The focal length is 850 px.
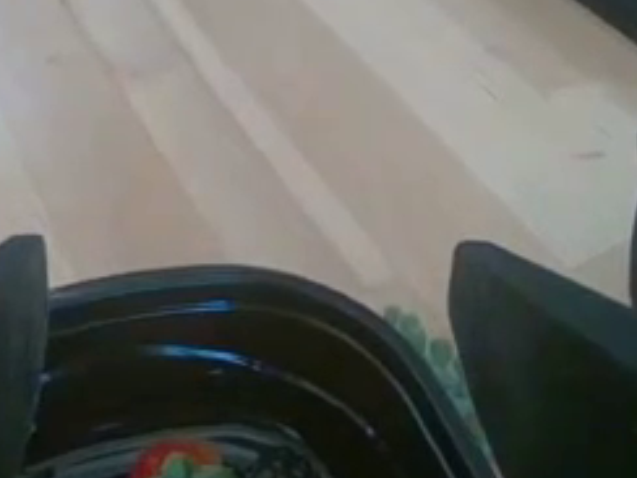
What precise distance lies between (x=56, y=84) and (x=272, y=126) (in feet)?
0.306

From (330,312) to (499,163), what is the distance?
0.125m

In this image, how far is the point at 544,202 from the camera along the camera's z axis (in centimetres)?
30.8

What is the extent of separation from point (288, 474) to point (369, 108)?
0.158 meters

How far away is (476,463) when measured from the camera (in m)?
0.194

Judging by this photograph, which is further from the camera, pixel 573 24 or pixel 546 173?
pixel 573 24

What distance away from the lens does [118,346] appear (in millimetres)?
222

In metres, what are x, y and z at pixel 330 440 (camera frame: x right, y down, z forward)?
(0.002, 0.052, 0.231)

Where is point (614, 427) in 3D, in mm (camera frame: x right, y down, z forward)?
(25, 16, 81)

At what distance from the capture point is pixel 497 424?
102mm

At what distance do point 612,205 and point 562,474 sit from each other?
23.3 cm

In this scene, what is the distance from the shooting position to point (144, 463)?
0.747 feet

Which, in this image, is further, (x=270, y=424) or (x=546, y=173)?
(x=546, y=173)

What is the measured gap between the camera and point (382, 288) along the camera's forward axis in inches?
11.11

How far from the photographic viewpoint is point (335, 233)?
29.6 cm

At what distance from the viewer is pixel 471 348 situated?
0.107 m

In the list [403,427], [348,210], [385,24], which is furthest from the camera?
[385,24]

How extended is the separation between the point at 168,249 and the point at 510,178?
12.3 cm

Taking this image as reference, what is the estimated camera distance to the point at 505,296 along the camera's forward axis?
0.097 m

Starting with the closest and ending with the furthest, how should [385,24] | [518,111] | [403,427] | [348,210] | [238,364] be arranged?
[403,427], [238,364], [348,210], [518,111], [385,24]

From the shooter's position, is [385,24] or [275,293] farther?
[385,24]

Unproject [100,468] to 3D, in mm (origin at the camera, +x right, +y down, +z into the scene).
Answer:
(-59, 61, 227)
